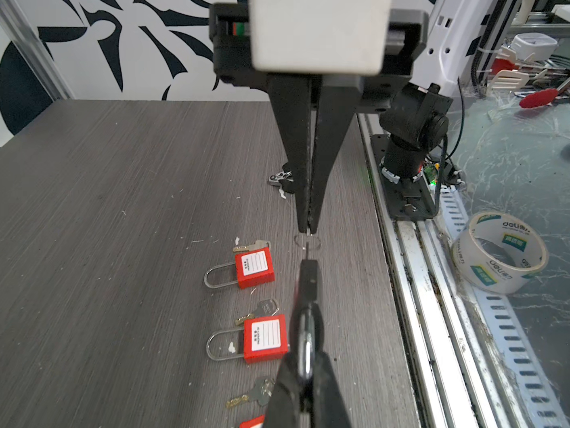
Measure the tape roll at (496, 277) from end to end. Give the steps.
True span ≈ 9.9 cm
Edge pixels: (477, 286), (522, 221)
Span in pixels = √((522 - 477)² + (286 - 221)²) = 79 px
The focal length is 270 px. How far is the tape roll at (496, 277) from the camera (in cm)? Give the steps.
Distance from the camera = focal length · true span / span in pixels = 270 · 9.9 / 79 = 33.8 cm
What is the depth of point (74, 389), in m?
0.28
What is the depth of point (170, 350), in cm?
29.7
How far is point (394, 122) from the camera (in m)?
0.38
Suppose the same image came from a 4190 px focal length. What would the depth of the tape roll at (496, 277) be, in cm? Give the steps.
Distance from the camera = focal length · true span / span in pixels = 4190 · 9.9 / 79 = 525.1 cm
